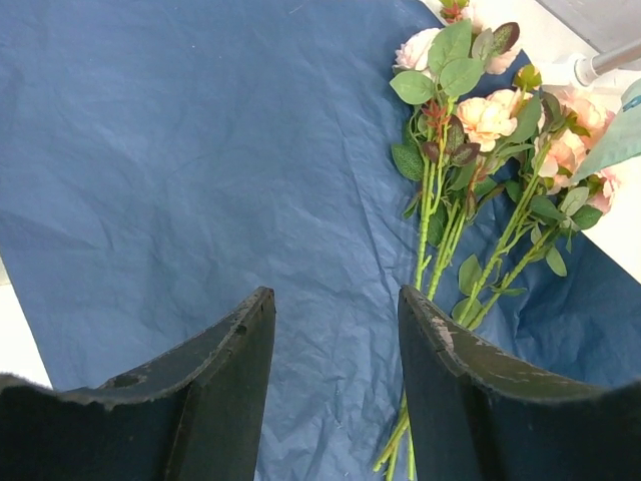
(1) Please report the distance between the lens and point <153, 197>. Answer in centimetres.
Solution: 31.4cm.
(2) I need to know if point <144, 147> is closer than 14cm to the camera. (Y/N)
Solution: N.
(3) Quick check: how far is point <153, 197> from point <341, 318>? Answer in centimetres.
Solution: 17.3cm.
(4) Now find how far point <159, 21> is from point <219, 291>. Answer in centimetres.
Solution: 21.2cm.
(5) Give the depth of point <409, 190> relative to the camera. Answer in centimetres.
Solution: 41.1cm.
